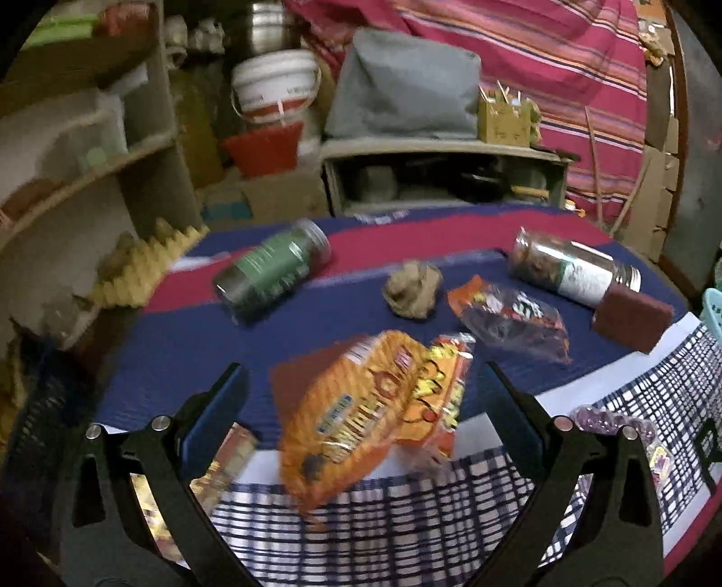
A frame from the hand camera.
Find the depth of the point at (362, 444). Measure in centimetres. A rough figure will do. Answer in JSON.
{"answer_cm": 15}

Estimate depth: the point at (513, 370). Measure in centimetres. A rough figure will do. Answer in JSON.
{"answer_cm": 19}

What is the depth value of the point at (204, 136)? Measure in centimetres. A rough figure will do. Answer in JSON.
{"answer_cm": 66}

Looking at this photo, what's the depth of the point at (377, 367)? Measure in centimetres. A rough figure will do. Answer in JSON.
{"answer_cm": 18}

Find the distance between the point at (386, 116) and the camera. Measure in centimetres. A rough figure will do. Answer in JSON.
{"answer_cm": 73}

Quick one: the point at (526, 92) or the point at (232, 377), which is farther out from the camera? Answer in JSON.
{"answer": "point at (526, 92)"}

